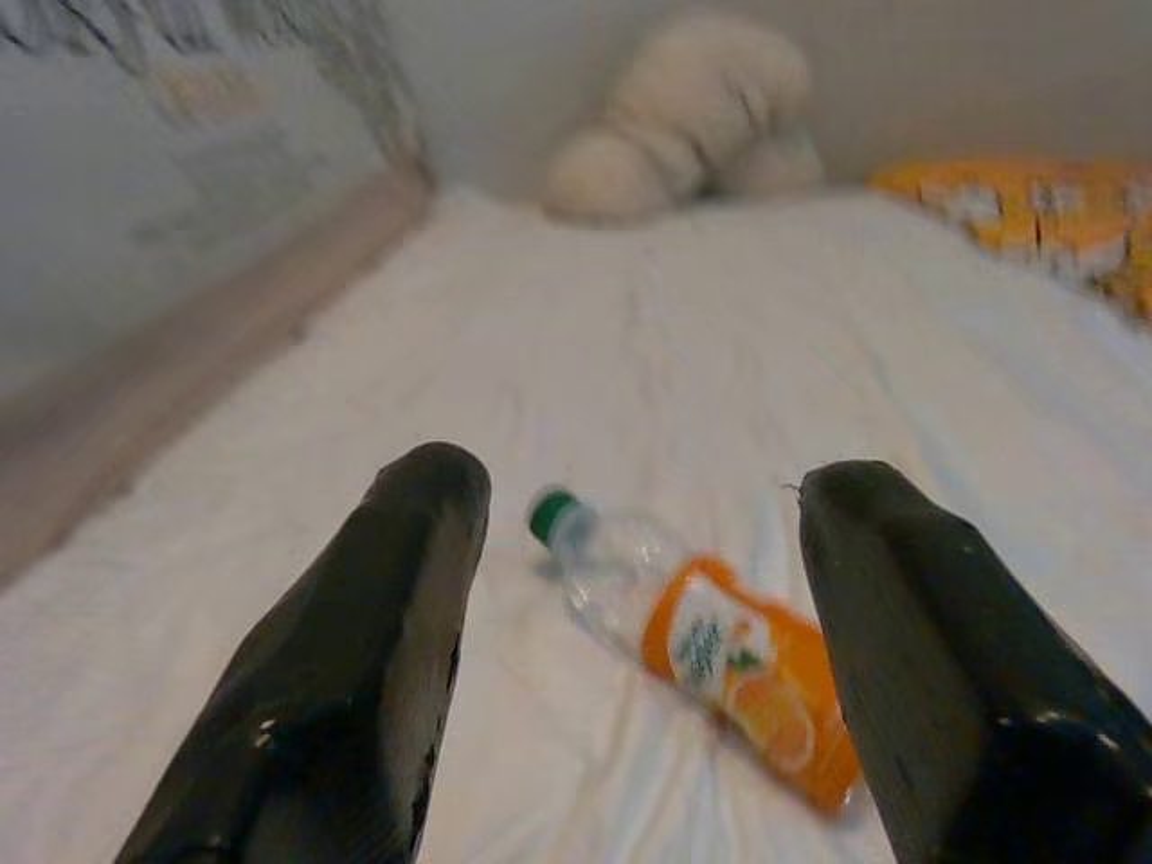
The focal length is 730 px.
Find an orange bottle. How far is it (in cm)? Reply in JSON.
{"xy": [720, 650], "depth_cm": 28.7}
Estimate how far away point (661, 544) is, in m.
0.390
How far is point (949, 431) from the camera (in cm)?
49.6
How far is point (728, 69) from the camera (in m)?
1.016
